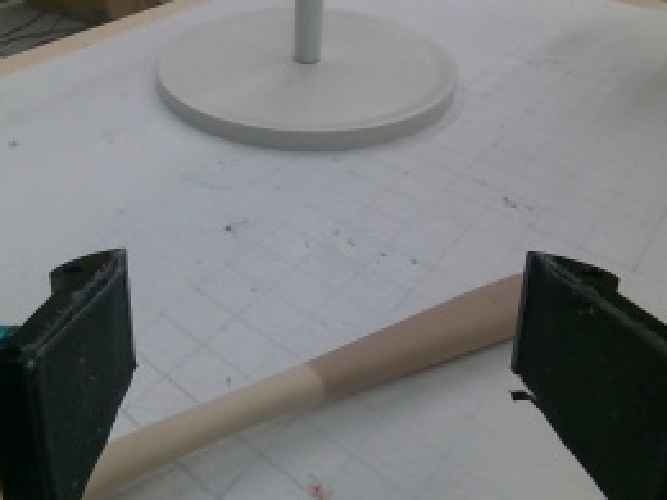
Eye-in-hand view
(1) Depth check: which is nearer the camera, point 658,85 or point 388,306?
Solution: point 388,306
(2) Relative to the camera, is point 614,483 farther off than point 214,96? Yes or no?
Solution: no
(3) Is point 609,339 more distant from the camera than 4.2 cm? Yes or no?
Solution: yes
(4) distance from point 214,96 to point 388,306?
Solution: 19.0 cm
